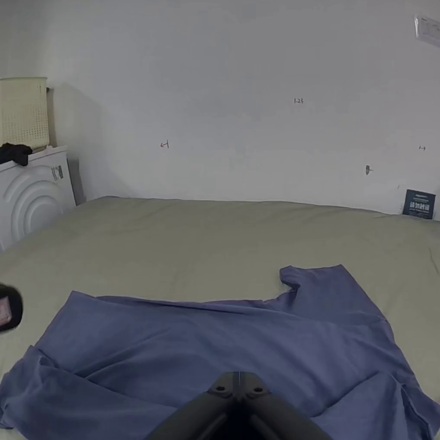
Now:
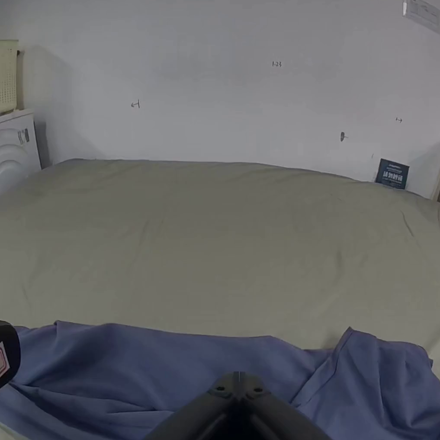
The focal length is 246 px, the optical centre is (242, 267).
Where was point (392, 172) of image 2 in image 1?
[419, 202]
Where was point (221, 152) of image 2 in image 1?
[250, 190]
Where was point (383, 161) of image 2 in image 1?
[409, 192]
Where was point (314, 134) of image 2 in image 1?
[340, 169]
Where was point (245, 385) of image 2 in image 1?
on the gripper
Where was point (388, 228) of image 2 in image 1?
[414, 267]
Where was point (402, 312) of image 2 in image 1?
[422, 359]
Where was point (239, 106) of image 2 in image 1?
[265, 144]
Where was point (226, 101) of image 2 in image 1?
[253, 140]
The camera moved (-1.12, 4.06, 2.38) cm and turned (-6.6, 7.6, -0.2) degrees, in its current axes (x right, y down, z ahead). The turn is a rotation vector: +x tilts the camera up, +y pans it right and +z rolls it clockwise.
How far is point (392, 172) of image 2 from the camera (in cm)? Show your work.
Same point in image 1: (419, 202)
Lens distortion: too large to triangulate
Depth: about 103.3 cm
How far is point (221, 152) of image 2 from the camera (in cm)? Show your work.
Same point in image 1: (250, 190)
Lens distortion: too large to triangulate
Depth: about 106.1 cm
